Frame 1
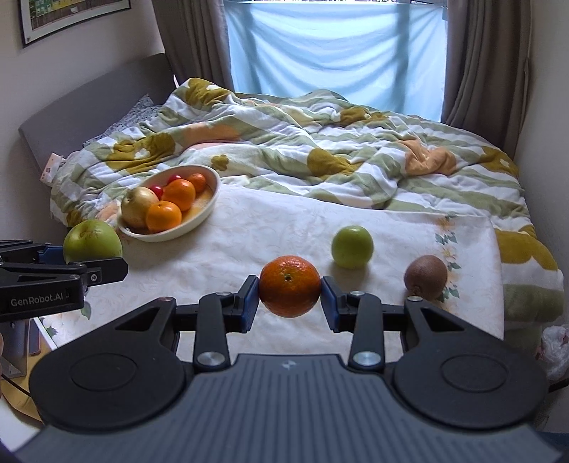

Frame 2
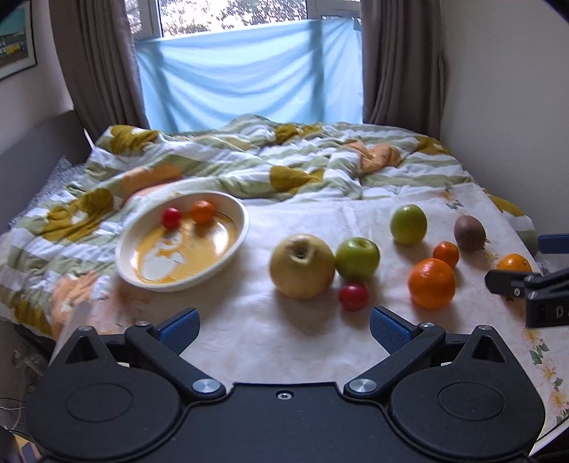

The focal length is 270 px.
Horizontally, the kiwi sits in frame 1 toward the right.
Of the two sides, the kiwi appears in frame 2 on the right.
